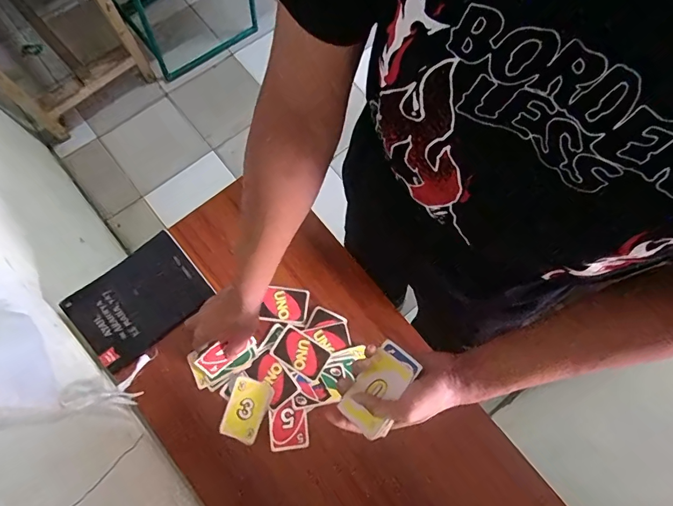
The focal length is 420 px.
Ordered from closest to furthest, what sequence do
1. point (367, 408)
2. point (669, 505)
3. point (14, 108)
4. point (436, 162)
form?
point (436, 162)
point (367, 408)
point (669, 505)
point (14, 108)

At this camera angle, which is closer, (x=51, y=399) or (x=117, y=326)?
(x=51, y=399)

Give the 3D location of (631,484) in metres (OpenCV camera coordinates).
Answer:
(0.446, 0.349, 0.640)

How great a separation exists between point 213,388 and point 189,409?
0.101m

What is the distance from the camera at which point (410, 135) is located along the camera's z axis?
0.347 m

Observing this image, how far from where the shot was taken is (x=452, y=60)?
0.263 m

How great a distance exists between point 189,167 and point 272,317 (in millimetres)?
1085

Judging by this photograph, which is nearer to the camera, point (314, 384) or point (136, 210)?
point (314, 384)

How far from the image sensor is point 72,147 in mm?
1526

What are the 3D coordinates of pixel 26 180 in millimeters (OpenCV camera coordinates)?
(-902, -212, 1235)

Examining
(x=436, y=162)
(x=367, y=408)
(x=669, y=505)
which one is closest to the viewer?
(x=436, y=162)

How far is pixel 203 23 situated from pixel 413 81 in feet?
5.948

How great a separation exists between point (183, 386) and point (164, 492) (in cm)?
17.6

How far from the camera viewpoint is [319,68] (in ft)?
1.156

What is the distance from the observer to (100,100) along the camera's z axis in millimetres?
1498

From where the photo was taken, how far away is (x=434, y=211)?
0.424m

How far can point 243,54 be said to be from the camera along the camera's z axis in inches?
68.07

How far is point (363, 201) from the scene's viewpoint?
0.682 metres

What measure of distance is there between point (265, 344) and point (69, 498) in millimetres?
312

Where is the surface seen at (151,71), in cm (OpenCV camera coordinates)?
(-71.3, -69.8, 163.3)

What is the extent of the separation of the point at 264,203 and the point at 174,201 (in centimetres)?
128.8

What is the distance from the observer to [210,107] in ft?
5.475
